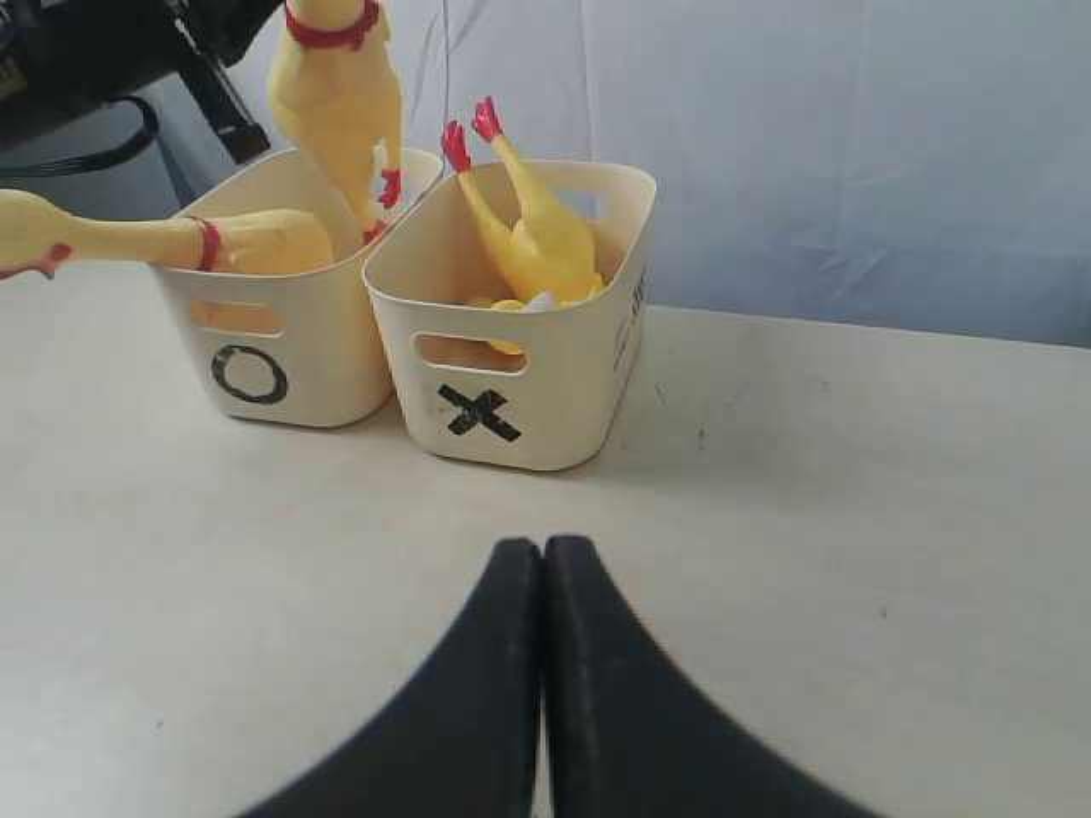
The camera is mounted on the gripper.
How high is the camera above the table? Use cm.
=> 40.3 centimetres.
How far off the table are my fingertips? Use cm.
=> 30.7 centimetres.
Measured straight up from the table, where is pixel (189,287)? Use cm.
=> 12.8 centimetres.
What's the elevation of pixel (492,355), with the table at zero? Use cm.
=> 9.6 centimetres.
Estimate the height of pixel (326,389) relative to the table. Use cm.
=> 4.2 centimetres.
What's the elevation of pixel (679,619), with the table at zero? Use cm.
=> 0.0 centimetres.
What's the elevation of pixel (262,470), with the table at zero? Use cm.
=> 0.0 centimetres.
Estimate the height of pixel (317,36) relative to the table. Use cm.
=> 28.5 centimetres.
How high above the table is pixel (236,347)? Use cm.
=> 7.9 centimetres.
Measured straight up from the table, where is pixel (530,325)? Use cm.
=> 13.3 centimetres.
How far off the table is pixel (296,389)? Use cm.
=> 4.3 centimetres.
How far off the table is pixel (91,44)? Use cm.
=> 30.9 centimetres.
